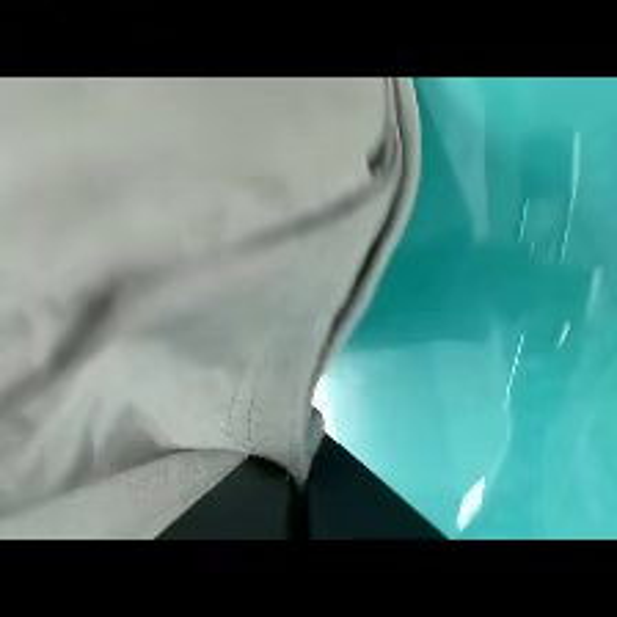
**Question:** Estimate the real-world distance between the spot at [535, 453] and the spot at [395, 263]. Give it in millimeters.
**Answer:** 112 millimeters.

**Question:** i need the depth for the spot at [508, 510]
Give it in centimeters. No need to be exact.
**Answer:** 31 centimeters.

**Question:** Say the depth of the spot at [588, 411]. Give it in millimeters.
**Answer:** 287 millimeters.

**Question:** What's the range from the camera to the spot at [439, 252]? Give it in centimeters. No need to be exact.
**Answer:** 29 centimeters.

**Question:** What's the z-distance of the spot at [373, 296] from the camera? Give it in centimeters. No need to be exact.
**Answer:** 30 centimeters.

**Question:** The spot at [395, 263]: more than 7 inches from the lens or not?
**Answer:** Yes.

